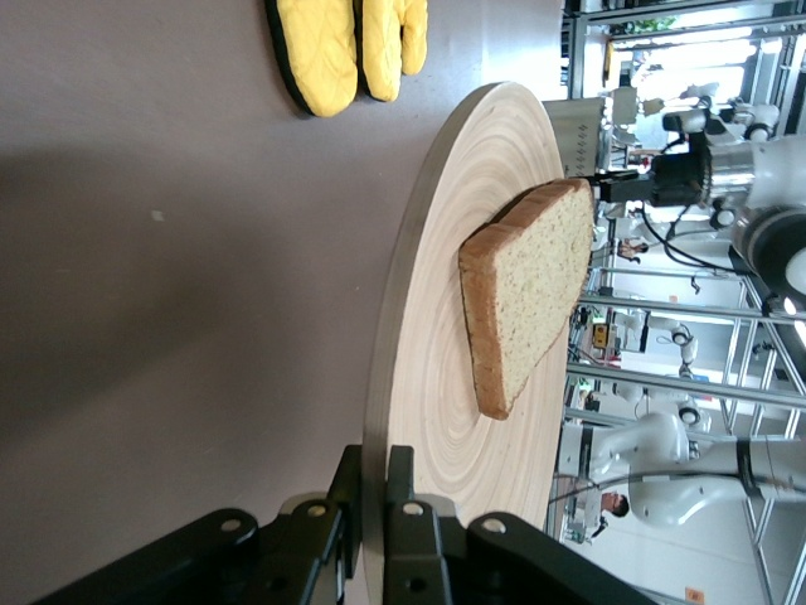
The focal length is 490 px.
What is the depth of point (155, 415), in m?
0.281
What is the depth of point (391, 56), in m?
0.431
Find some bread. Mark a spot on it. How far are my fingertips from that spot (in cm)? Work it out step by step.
Where the fingertips would meet: pixel (376, 492), depth: about 16.4 cm
Bread: pixel (524, 265), depth: about 26.1 cm
Forward = object depth - fingertip depth = 26.1 - 16.4 = 9.7 cm
Right of the fingertips: about 7.3 cm
Down from the fingertips: about -8.5 cm
Total distance = sqrt(forward^2 + right^2 + down^2) = sqrt(9.7^2 + 7.3^2 + (-8.5)^2) = 14.8 cm
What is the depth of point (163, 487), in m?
0.290
